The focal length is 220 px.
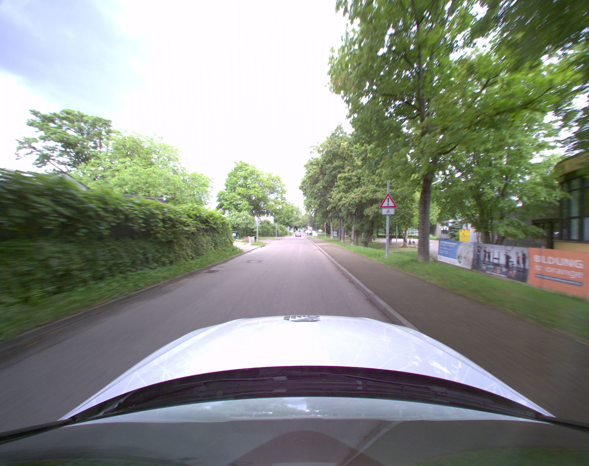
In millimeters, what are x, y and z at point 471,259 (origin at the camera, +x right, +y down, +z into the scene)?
(11379, 1817, 14490)

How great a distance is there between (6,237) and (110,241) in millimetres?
1934

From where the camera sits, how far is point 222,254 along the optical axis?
38.4 ft

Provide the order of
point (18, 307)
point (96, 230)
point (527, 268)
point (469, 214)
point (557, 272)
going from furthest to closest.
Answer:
point (469, 214)
point (527, 268)
point (557, 272)
point (96, 230)
point (18, 307)

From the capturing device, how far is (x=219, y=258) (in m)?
10.9

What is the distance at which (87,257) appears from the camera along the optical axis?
4.97m

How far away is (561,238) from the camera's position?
42.9 feet

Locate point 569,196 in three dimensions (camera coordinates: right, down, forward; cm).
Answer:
(1375, -175, 1120)

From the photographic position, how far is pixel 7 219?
3.65 m

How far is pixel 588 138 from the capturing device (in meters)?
3.92

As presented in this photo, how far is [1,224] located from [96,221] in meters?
1.54

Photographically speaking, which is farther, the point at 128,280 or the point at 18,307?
the point at 128,280

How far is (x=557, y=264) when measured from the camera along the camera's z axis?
31.4 feet

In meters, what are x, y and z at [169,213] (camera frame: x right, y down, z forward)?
(-4.62, -0.63, 7.88)

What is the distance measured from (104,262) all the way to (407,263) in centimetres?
949

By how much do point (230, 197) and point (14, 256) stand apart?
107 ft

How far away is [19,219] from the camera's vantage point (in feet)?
13.1

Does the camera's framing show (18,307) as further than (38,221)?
No

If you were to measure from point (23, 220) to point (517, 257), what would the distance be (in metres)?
18.1

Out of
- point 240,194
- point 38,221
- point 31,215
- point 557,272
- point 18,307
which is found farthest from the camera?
point 240,194

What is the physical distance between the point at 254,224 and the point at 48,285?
21.2 metres

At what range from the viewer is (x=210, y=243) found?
1176 centimetres

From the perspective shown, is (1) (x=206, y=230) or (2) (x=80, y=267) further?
(1) (x=206, y=230)
